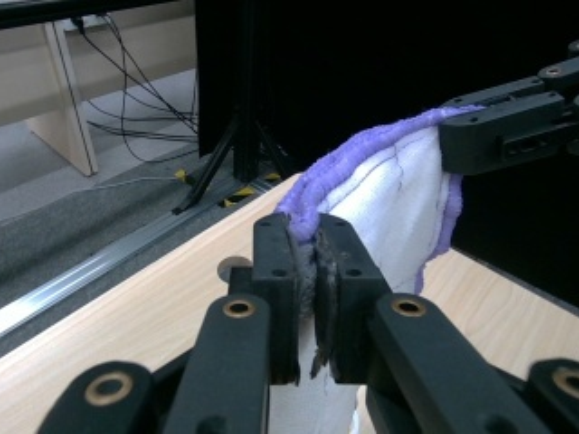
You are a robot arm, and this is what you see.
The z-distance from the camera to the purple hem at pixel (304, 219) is 10.8 cm.
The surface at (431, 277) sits 53.2 cm from the camera.
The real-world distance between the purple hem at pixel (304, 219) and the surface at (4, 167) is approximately 194.3 cm.
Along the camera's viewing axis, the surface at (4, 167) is 160.3 cm out.
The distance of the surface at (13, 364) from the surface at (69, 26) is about 126.2 cm.
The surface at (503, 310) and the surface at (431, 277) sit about 9.2 cm from each other.
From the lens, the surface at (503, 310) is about 50.4 cm away.
